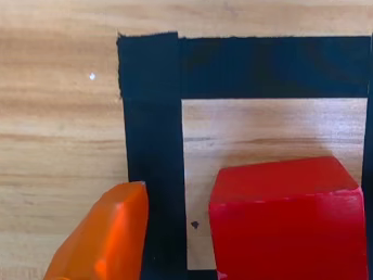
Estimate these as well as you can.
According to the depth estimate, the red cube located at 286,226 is 11 centimetres from the camera.
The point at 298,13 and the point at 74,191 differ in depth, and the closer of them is the point at 298,13.
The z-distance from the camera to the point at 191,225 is 15 centimetres.
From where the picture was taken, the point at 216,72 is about 14 centimetres away.
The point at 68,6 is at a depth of 15 centimetres.
